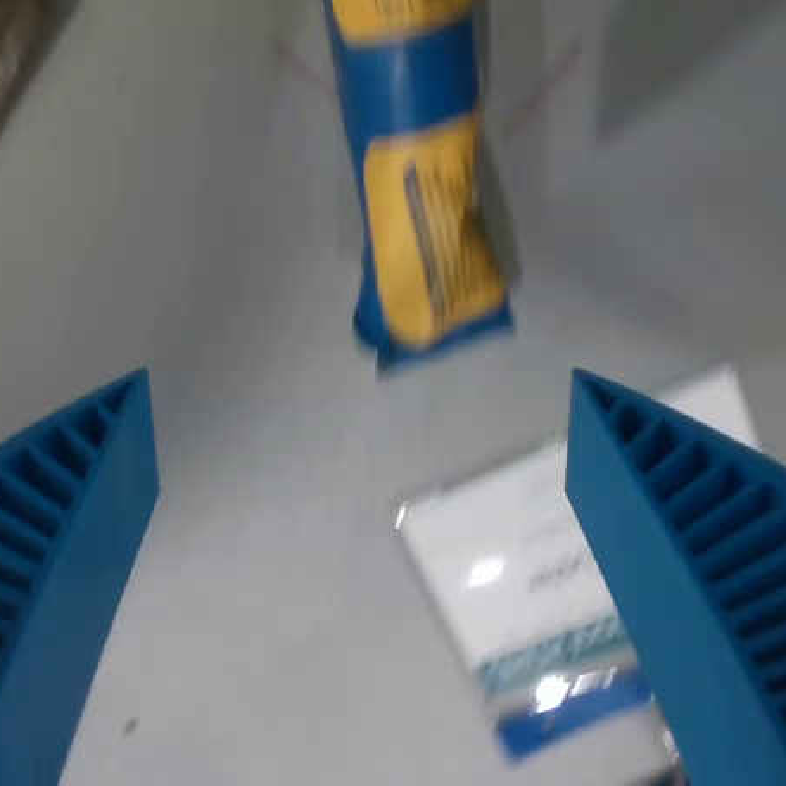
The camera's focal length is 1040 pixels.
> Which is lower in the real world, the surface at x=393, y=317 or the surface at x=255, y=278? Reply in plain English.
The surface at x=255, y=278 is lower.
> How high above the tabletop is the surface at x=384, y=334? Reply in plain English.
Its height is 2.7 centimetres.
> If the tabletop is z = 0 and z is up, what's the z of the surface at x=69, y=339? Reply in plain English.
Its height is 0.0 centimetres.
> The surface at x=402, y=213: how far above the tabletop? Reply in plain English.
It's 3.1 centimetres up.
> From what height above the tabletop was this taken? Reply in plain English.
The camera is at 26.7 centimetres.
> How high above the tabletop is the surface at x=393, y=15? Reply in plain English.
Its height is 3.3 centimetres.
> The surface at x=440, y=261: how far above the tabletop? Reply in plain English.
Its height is 3.1 centimetres.
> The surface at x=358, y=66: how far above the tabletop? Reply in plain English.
It's 2.8 centimetres up.
